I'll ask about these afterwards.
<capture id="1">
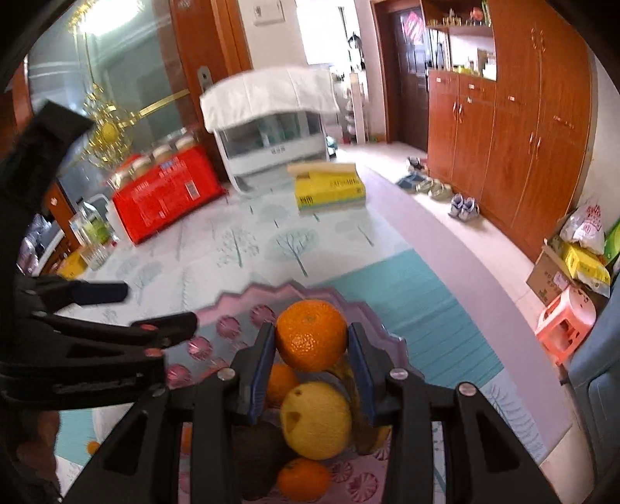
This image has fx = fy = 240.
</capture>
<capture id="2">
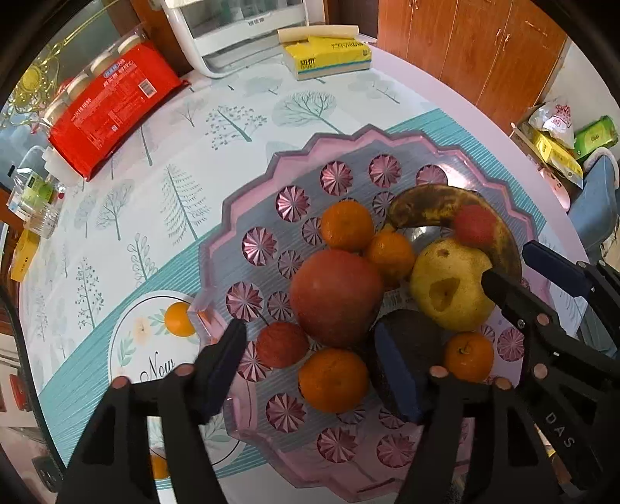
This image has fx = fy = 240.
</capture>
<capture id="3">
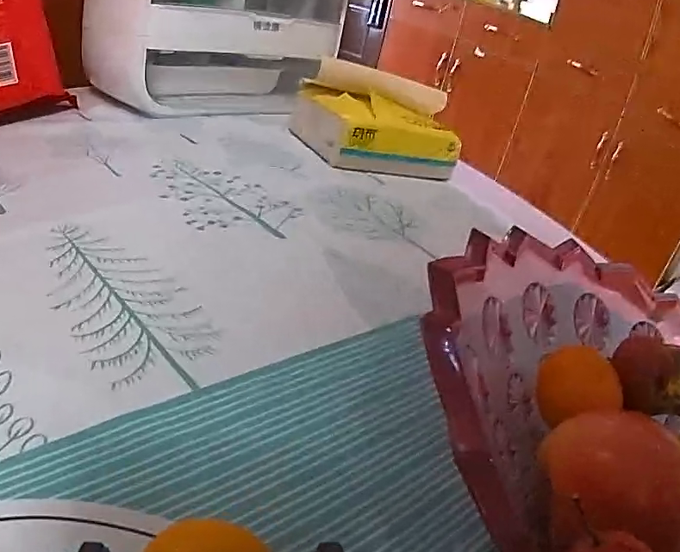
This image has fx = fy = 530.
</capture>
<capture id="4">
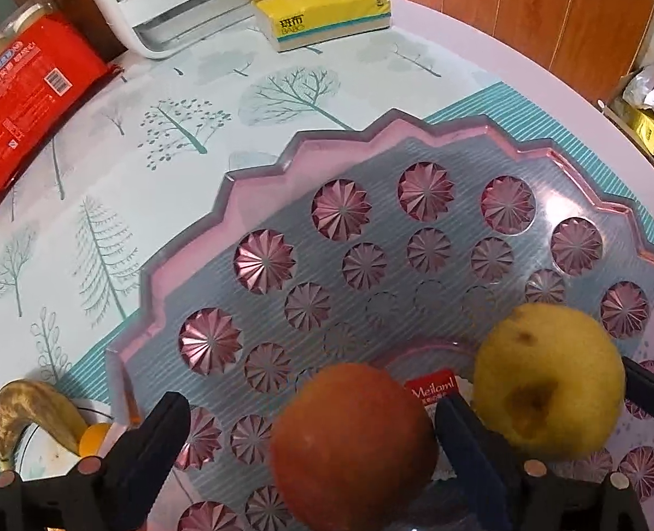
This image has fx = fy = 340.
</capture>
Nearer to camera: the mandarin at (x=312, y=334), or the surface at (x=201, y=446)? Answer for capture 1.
The surface at (x=201, y=446)

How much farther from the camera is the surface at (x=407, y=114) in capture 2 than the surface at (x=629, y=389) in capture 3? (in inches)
2.4 inches

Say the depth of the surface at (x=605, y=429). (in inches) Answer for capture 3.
5.9 inches

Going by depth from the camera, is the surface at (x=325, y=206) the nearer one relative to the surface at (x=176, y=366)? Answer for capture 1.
No

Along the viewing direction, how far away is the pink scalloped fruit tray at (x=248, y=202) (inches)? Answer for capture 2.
6.4 inches

